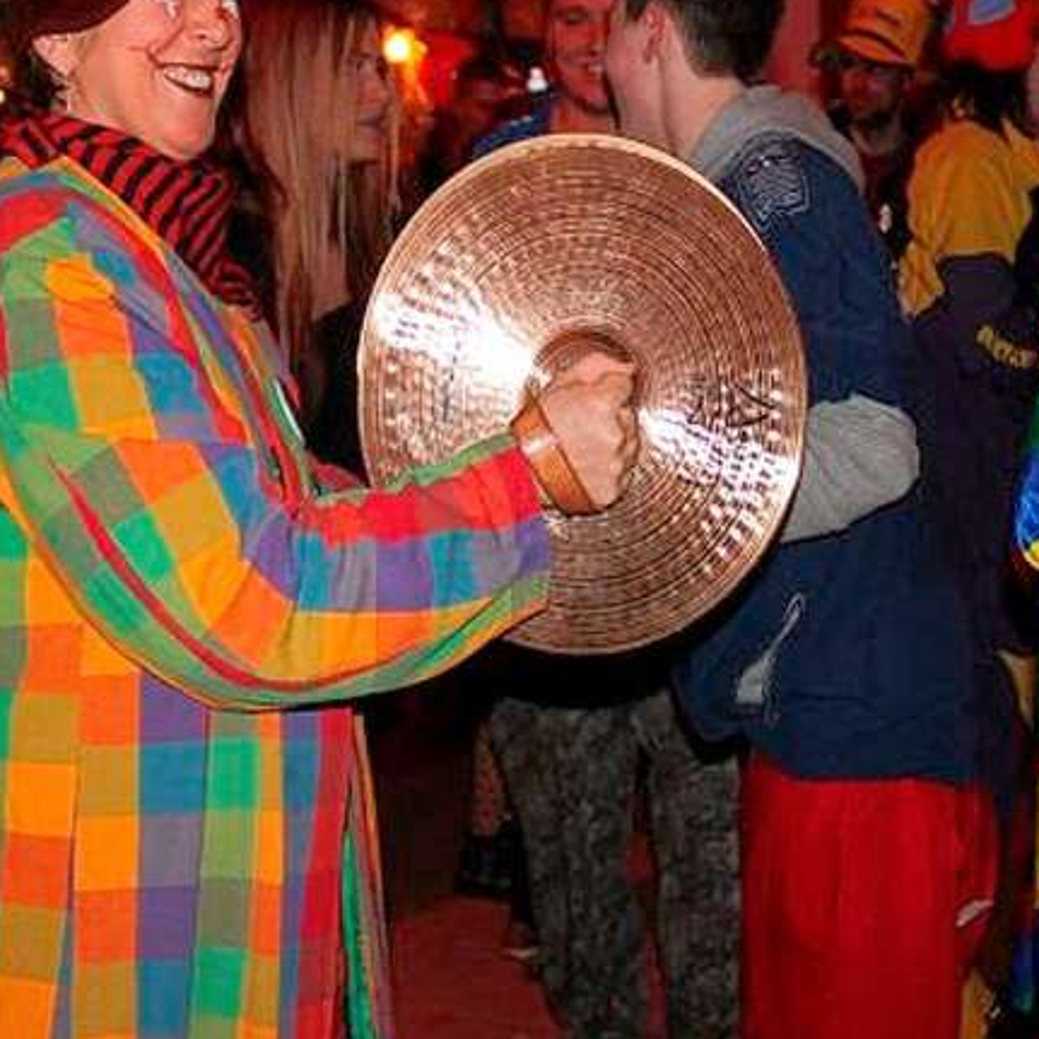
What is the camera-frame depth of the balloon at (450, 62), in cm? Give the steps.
Opposite edges: (439, 30), (439, 105)
Physical size parallel to the image plane ~ 26.4 cm
Apparent size = 105 - 30 = 75 px
Focal length ~ 2420 px
Depth = focal length * physical size / apparent size = 2420 * 26.4 / 75 = 851.8 cm
